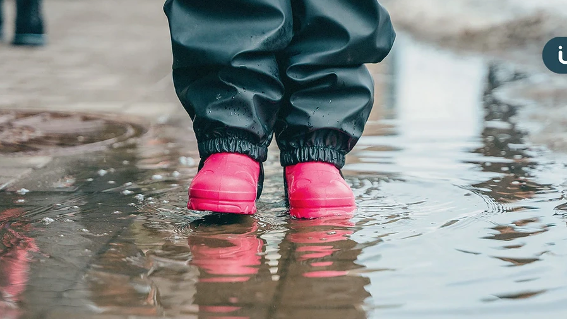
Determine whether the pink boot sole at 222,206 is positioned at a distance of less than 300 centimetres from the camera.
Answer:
Yes
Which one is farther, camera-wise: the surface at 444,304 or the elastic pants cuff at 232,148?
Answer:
The elastic pants cuff at 232,148
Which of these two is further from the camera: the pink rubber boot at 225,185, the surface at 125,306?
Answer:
The pink rubber boot at 225,185
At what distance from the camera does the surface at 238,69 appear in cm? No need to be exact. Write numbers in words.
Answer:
One hundred forty-two centimetres
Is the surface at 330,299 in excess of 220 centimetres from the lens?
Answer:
No
